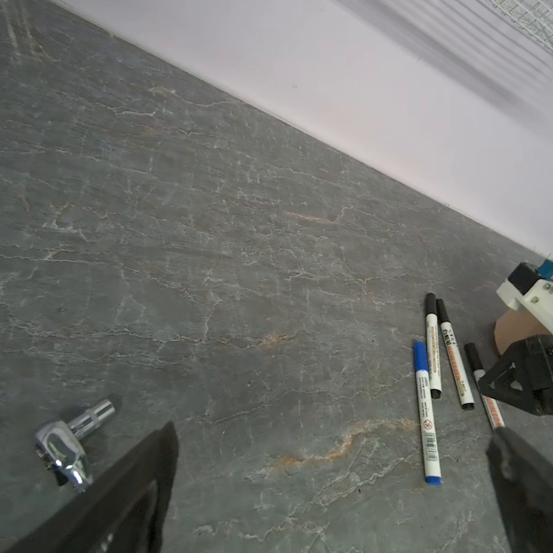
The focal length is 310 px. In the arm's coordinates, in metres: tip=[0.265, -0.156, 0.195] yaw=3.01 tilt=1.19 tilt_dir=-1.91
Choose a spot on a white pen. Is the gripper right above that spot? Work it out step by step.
White pen: at (467, 400)
Going straight down, the gripper lands at: (202, 502)
Offset right in the image ≈ 0.271 m
Offset up in the image ≈ 0.097 m
Image right, in the arm's axes = (cos(yaw), sin(yaw)) = (cos(3.01), sin(3.01)) = (-0.991, 0.131)
Image up, in the arm's axes = (-sin(yaw), cos(yaw)) = (-0.131, -0.991)
Move = offset right · image right + offset up · image up = 0.271 · (-0.991, 0.131) + 0.097 · (-0.131, -0.991) = (-0.281, -0.061) m
New position = tip + move = (0.265, -0.156) + (-0.281, -0.061) = (-0.016, -0.217) m
Length of the move = √((-0.281)² + (-0.061)²) = 0.288 m
Lined up (within 0.02 m)? 0.288 ≥ 0.02, so no
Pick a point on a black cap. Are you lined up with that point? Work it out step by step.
Black cap: at (430, 296)
Going straight down, the gripper lands at: (202, 502)
Offset right in the image ≈ 0.251 m
Offset up in the image ≈ 0.226 m
Image right, in the arm's axes = (cos(yaw), sin(yaw)) = (cos(3.01), sin(3.01)) = (-0.991, 0.131)
Image up, in the arm's axes = (-sin(yaw), cos(yaw)) = (-0.131, -0.991)
Move = offset right · image right + offset up · image up = 0.251 · (-0.991, 0.131) + 0.226 · (-0.131, -0.991) = (-0.278, -0.191) m
New position = tip + move = (0.265, -0.156) + (-0.278, -0.191) = (-0.013, -0.347) m
Length of the move = √((-0.278)² + (-0.191)²) = 0.337 m
Lined up (within 0.02 m)? 0.337 ≥ 0.02, so no
